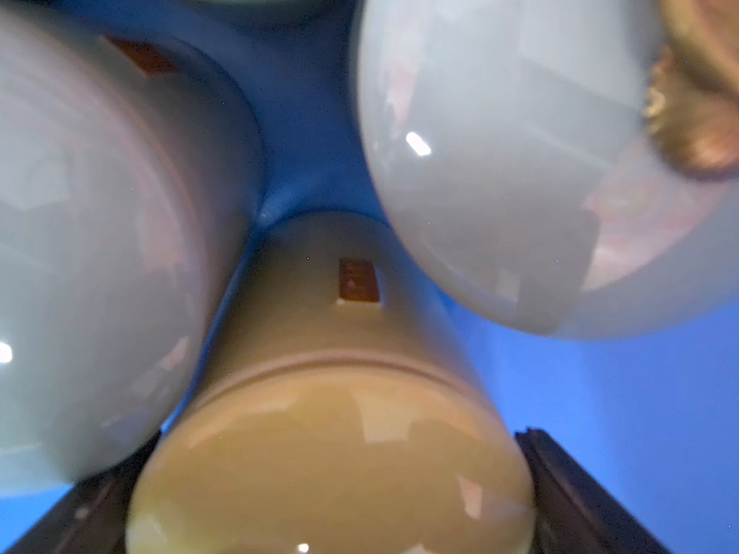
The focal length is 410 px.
### How far are you from the tan tea canister near (317, 337)? Measure from the fingertips.
A) 4 cm B) 7 cm
A

